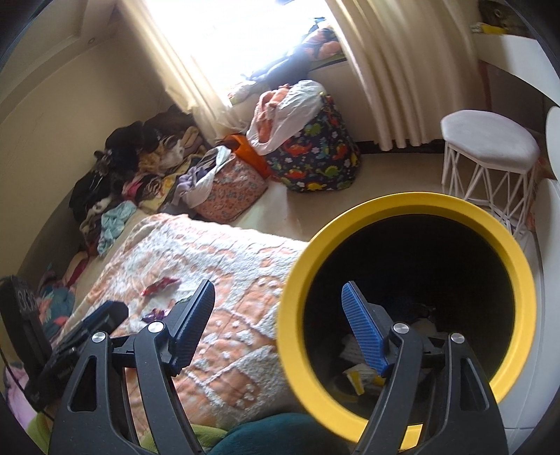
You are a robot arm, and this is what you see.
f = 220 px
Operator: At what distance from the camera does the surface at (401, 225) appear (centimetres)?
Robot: Roughly 23.7 cm from the viewpoint.
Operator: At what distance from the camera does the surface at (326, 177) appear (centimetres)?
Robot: Roughly 110.4 cm from the viewpoint.
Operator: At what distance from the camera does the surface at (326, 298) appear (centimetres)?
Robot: Roughly 23.7 cm from the viewpoint.
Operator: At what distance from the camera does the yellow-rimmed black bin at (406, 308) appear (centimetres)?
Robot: Roughly 30.4 cm from the viewpoint.
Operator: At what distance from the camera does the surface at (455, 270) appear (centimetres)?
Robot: Roughly 20.8 cm from the viewpoint.
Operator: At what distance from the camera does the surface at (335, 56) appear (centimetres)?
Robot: Roughly 87.3 cm from the viewpoint.
